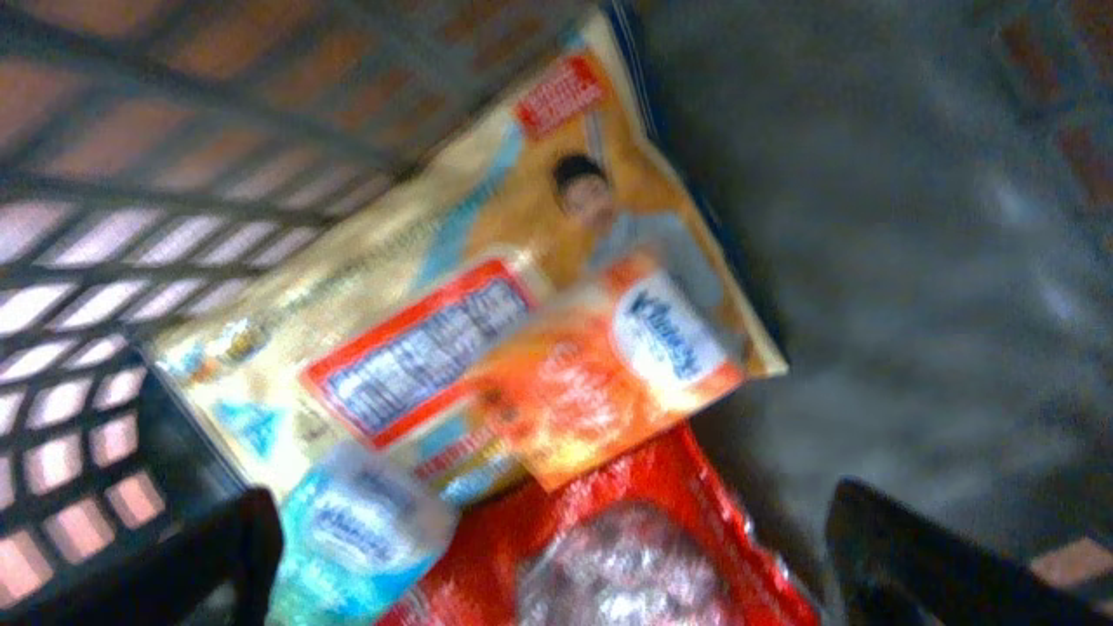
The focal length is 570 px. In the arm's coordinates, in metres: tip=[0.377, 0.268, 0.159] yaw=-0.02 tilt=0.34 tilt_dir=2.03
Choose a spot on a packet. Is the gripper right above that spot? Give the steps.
Packet: at (623, 550)
Where the gripper would land: (607, 363)
Gap right in the image ≈ 0.009 m
Gap up in the image ≈ -0.058 m
Image right, in the arm's axes = (cos(yaw), sin(yaw)) = (cos(-0.02), sin(-0.02)) = (1.000, -0.020)
Image up, in the arm's axes = (-sin(yaw), cos(yaw)) = (0.020, 1.000)
Move = gap right × image right + gap up × image up = 0.009 × (1.000, -0.020) + (-0.058) × (0.020, 1.000) = (0.008, -0.058) m
Goal = tip + move = (0.377, 0.268) + (0.008, -0.058) = (0.385, 0.210) m
Distance to move = √(0.008² + (-0.058)²) = 0.059 m
Lined up (within 0.02 m)? 0.059 ≥ 0.02, so no
